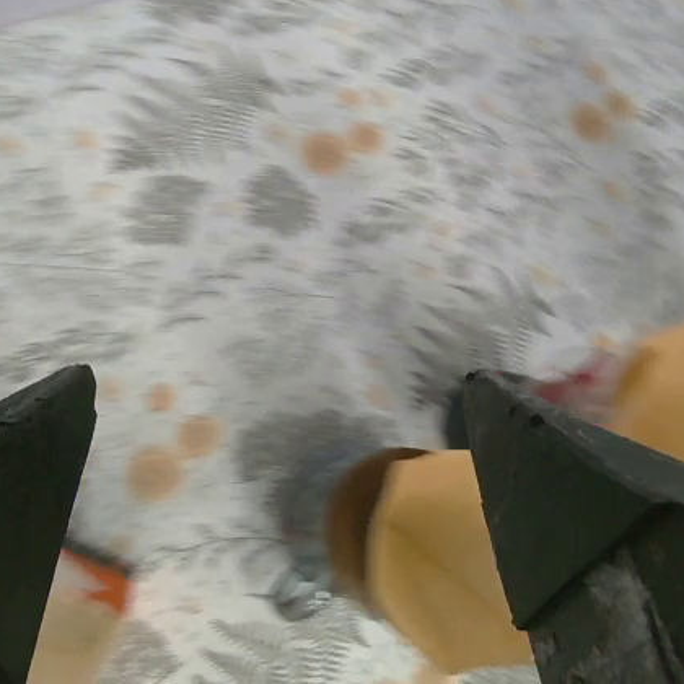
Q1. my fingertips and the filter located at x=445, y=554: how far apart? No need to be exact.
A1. The gap is 8in.

